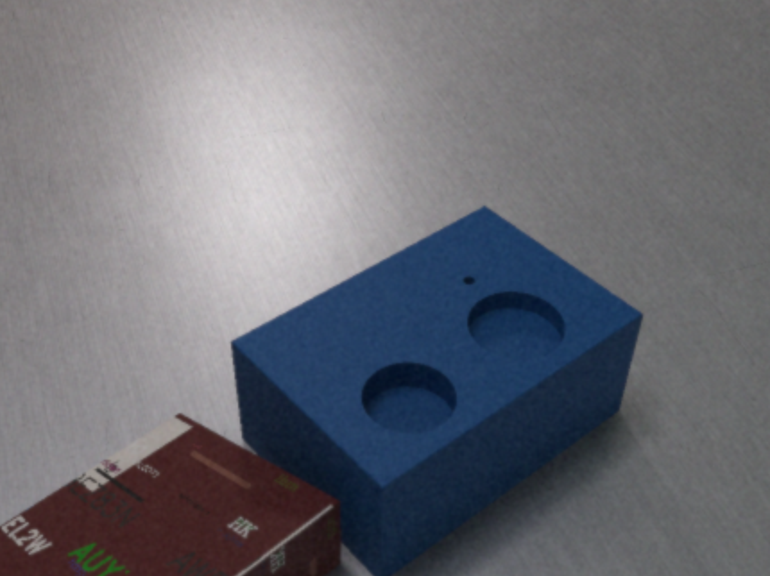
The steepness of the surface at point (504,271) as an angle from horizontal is 0°.
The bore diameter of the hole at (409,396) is 36 millimetres.
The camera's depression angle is 42°.
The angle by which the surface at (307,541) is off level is 90°.
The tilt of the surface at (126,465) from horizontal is 20°.
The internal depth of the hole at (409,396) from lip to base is 14 millimetres.
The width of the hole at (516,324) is 39 millimetres.
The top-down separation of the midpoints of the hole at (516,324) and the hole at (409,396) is 59 millimetres.
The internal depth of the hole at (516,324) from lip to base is 10 millimetres.
